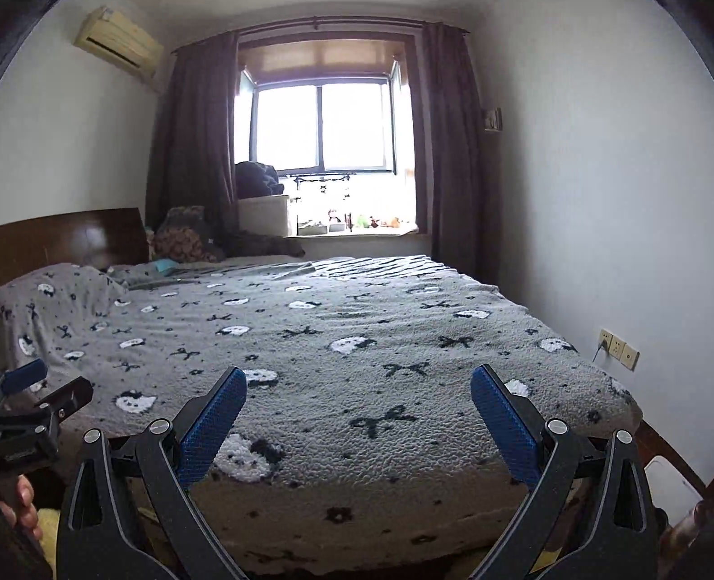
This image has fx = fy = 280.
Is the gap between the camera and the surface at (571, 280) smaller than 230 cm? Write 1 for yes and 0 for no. 1
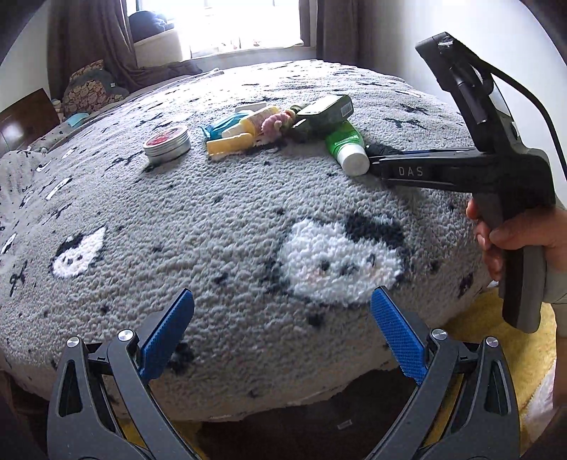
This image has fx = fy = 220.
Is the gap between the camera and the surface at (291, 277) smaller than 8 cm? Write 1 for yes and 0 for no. 0
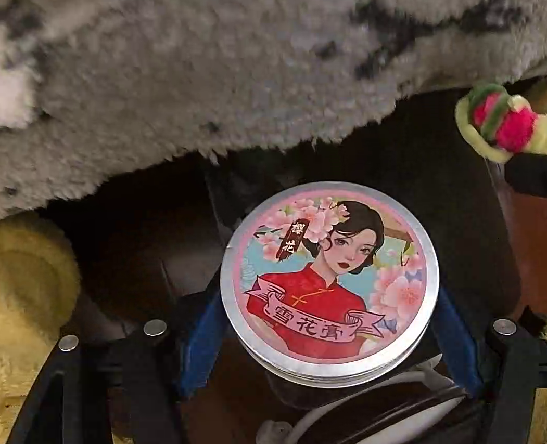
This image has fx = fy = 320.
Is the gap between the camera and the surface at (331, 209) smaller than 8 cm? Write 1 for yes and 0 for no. 0
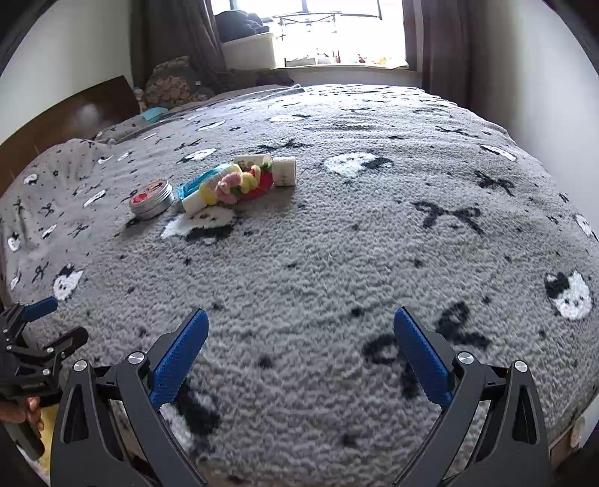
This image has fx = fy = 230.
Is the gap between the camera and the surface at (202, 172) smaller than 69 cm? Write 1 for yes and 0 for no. 1
